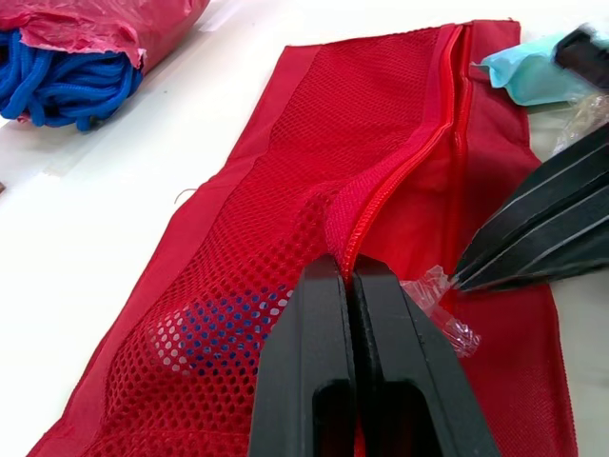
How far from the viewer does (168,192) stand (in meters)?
0.227

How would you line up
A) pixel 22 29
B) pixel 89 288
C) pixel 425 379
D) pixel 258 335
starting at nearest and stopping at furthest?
pixel 425 379 < pixel 258 335 < pixel 89 288 < pixel 22 29

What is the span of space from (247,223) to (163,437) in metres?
0.079

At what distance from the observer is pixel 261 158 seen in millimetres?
203

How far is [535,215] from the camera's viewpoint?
0.109m

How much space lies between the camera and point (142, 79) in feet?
1.156

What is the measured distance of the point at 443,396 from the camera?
56mm

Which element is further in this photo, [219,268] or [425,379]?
[219,268]

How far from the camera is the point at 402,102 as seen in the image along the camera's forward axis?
20.0 centimetres

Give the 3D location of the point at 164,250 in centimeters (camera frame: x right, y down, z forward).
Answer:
(-6.8, 0.9, 17.7)

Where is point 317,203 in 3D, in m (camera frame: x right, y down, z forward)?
(0.004, -0.009, 0.118)

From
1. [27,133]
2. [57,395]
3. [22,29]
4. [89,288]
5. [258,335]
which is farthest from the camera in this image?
[27,133]

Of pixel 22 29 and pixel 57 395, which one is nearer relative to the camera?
pixel 57 395

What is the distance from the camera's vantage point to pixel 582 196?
0.358 ft

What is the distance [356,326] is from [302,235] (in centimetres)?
5.0

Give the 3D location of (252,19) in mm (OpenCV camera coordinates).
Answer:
(-59, -233, 404)

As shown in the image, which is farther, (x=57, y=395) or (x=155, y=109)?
(x=155, y=109)

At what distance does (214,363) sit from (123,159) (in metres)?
0.224

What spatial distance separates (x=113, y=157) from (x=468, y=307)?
27.1 cm

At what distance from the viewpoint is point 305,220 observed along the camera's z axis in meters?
0.119

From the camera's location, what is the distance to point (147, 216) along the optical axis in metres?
0.216

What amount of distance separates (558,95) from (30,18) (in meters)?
0.355
